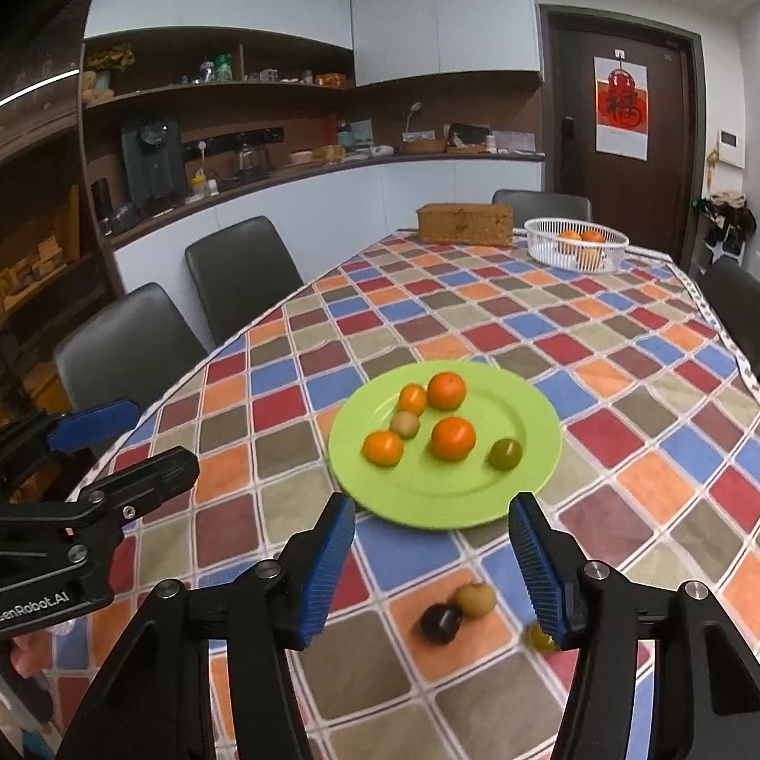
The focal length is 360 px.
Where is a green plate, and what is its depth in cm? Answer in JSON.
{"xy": [427, 491], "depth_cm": 30.2}
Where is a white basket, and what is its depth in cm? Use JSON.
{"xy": [551, 249], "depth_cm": 75.6}
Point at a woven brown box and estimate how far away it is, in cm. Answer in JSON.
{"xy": [444, 223], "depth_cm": 88.0}
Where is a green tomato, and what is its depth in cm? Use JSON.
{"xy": [505, 455], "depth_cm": 30.3}
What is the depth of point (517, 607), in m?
0.222
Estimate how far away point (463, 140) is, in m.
1.654
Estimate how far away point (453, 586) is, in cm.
23.9
